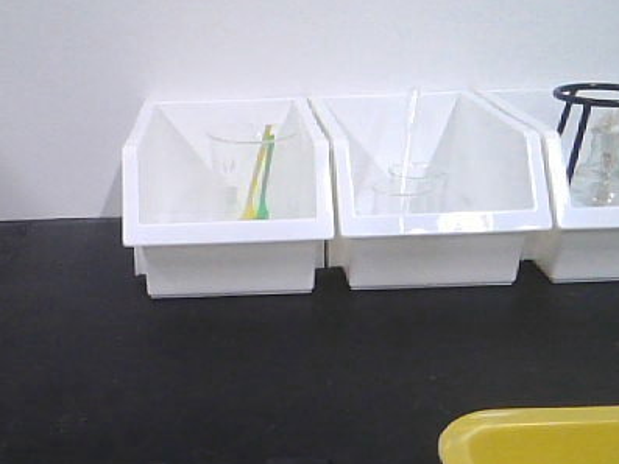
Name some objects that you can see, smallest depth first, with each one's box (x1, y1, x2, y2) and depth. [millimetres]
1. white plastic bin: [310, 92, 552, 288], 647 mm
2. glass beaker: [207, 123, 293, 220], 739 mm
3. white plastic bin: [123, 98, 334, 297], 745 mm

